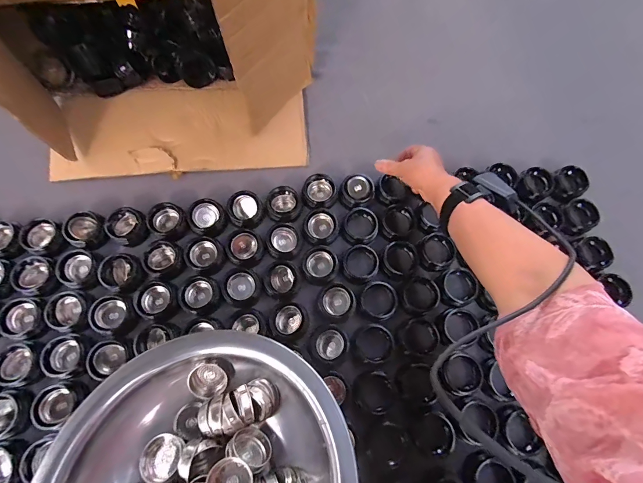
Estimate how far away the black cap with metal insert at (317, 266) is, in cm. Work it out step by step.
Opposite edges: (319, 248), (319, 284)
Real span ~ 6.2 cm
Apparent span = 284 - 248 = 36 px
Focal length ~ 330 px
Depth = focal length * real span / apparent span = 330 * 6.2 / 36 = 56.8 cm
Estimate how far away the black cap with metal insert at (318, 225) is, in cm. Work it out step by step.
Opposite edges: (303, 227), (338, 228)
Real span ~ 6.3 cm
Apparent span = sqrt((338 - 303)**2 + (228 - 227)**2) = 35 px
Depth = focal length * real span / apparent span = 330 * 6.3 / 35 = 59.4 cm
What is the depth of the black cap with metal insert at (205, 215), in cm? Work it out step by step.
Opposite edges: (189, 218), (226, 218)
Real span ~ 6.6 cm
Apparent span = 226 - 189 = 37 px
Depth = focal length * real span / apparent span = 330 * 6.6 / 37 = 58.9 cm
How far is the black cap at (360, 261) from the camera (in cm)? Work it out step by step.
Opposite edges: (360, 245), (360, 281)
Real span ~ 6.3 cm
Apparent span = 281 - 245 = 36 px
Depth = focal length * real span / apparent span = 330 * 6.3 / 36 = 57.8 cm
